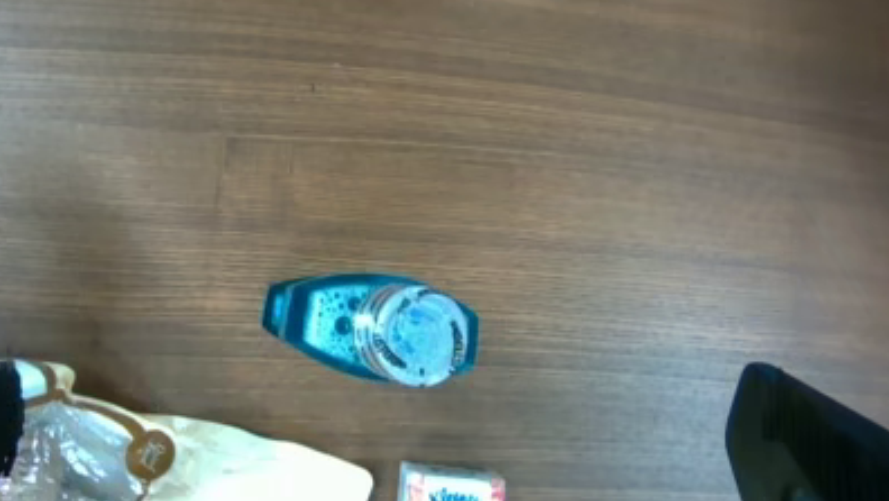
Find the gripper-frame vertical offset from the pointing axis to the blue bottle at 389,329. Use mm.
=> 93mm down
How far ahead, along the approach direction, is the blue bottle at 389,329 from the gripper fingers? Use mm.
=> 125mm
